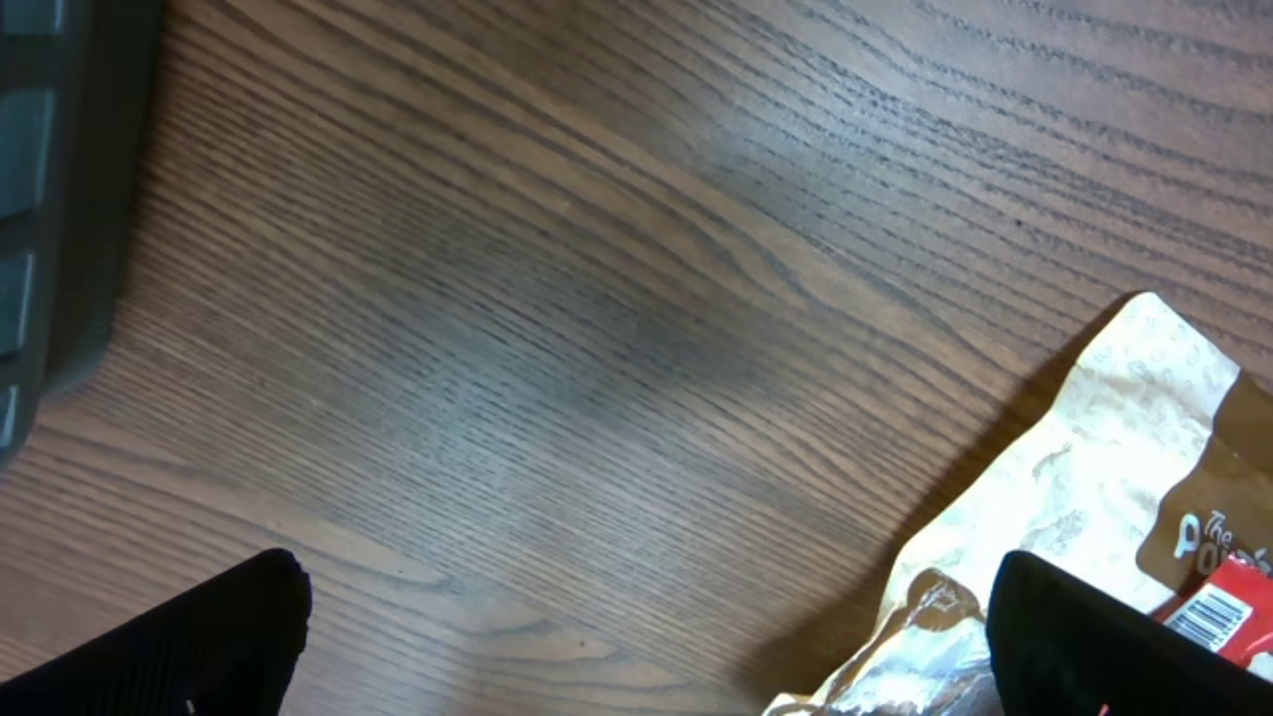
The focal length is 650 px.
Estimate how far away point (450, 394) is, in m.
0.20
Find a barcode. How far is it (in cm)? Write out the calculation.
Position in the image: (1208, 619)
Opposite edges: (1186, 603), (1236, 632)
Span in pixels = √((1236 - 1186)² + (632 - 603)²) = 58 px
Real span ≈ 1.6 cm
Depth = focal length · real span / span in pixels = 650 · 1.6 / 58 = 17.9 cm
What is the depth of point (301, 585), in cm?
9.3
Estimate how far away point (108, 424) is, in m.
0.21
